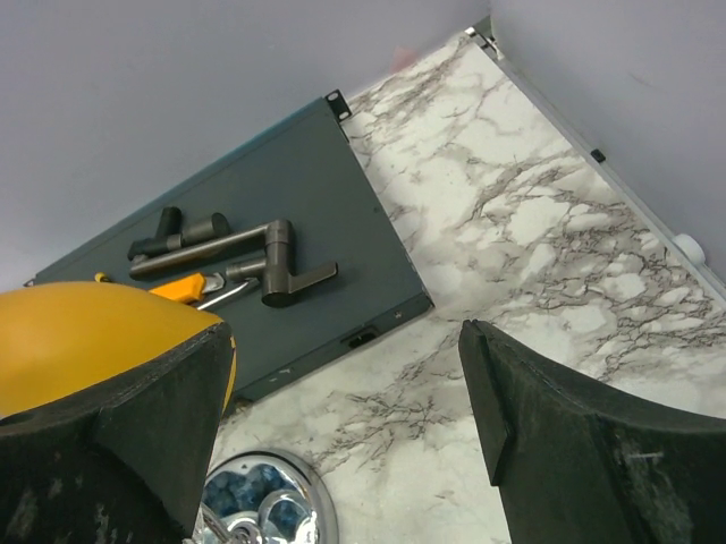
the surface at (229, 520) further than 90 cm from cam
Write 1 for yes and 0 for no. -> 0
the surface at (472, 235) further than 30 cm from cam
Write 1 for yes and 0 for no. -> 1
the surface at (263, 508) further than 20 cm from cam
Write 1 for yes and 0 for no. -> 1
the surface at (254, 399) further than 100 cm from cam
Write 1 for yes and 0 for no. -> 0
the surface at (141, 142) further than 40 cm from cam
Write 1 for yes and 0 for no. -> 1
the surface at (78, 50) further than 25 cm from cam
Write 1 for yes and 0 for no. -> 1
